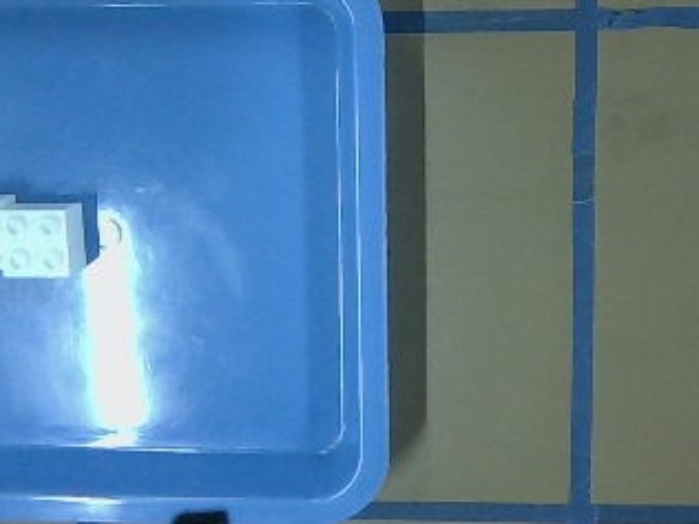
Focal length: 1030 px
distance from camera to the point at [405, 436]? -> roughly 51.4cm
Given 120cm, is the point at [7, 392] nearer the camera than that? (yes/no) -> yes
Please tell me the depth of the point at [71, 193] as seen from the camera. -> roughly 51.0cm
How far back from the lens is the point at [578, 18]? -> roughly 45.2cm
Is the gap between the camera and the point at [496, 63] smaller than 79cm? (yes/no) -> yes
